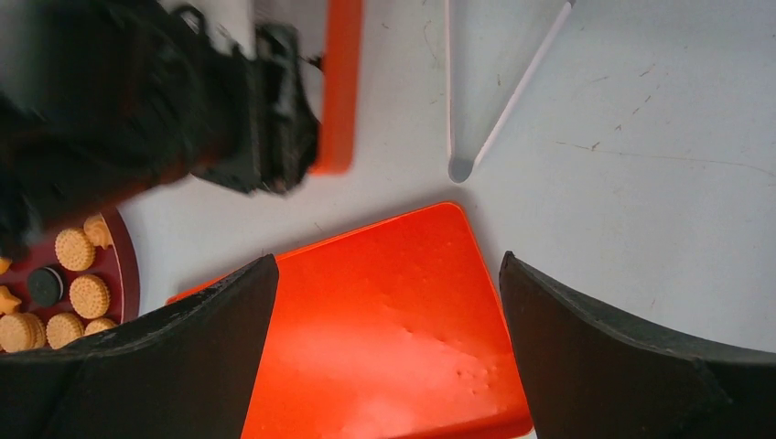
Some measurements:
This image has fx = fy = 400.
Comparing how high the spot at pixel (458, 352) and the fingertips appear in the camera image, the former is lower.
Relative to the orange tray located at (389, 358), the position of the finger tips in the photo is higher.
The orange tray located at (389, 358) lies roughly 23 centimetres from the fingertips.
